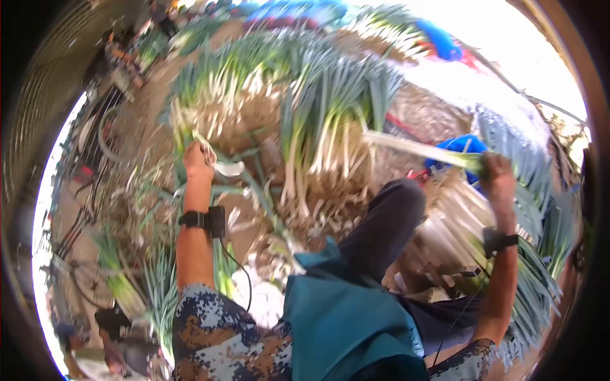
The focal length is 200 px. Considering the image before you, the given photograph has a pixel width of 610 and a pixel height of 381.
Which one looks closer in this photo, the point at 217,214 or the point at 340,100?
the point at 217,214

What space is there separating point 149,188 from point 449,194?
1799 millimetres

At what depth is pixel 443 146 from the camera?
0.83 metres

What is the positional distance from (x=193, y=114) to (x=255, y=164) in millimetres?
670

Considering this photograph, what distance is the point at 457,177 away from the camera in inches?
20.36

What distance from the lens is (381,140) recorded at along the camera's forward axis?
0.42 metres

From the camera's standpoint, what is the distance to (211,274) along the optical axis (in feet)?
1.16

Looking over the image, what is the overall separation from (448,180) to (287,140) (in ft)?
2.51

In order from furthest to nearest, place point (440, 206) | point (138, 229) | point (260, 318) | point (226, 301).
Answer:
point (138, 229) → point (260, 318) → point (440, 206) → point (226, 301)

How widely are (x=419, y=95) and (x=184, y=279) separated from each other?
59.48 inches

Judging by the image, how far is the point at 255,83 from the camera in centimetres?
105.1

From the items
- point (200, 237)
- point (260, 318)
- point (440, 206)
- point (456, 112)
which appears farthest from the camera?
point (456, 112)

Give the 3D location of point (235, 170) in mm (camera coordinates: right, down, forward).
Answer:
(-174, -62, 525)

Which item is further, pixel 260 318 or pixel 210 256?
pixel 260 318

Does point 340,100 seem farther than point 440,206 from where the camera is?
Yes

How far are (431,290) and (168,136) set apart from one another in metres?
2.02

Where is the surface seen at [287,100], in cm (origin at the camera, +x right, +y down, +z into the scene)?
(-6.4, -52.1, 102.8)

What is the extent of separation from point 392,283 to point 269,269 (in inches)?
22.64

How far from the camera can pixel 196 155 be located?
1.353ft

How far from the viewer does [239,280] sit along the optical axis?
33.68 inches

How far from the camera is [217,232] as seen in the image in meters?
0.38

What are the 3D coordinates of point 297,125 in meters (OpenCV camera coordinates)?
(-0.002, -0.348, 0.980)

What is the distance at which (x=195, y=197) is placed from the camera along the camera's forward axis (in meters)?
0.39
